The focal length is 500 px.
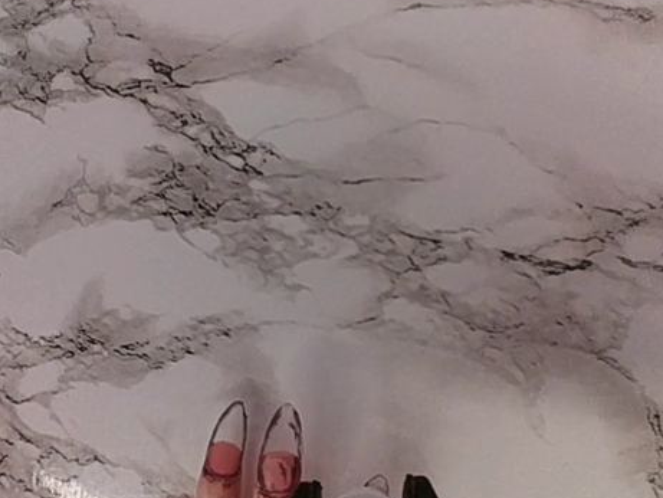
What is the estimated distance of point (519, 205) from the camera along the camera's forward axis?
0.491 ft

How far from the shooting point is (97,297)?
0.565 ft

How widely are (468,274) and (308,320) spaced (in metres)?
0.052

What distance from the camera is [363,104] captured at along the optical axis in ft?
0.533

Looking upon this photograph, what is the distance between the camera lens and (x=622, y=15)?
150mm

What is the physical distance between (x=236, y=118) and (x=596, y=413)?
157 millimetres

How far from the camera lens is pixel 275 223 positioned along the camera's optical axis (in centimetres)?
16.3

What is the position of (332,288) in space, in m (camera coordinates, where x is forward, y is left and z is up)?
(0.157, 0.000, -0.012)

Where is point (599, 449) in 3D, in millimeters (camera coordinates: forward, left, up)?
(136, -86, -65)

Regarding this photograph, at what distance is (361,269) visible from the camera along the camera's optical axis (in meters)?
0.156

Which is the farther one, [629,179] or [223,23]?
[223,23]

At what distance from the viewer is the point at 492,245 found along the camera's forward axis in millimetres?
150

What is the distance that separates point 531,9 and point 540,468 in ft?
0.521

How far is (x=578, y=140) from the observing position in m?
0.148

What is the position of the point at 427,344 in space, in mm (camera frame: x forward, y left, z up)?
(150, -30, -30)

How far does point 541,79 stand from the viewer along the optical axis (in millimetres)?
153

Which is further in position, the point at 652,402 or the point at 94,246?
the point at 94,246

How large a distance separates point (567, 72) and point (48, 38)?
0.732ft

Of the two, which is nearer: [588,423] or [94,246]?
[588,423]

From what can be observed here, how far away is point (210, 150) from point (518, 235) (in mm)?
108

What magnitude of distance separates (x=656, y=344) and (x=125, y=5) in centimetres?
24.6
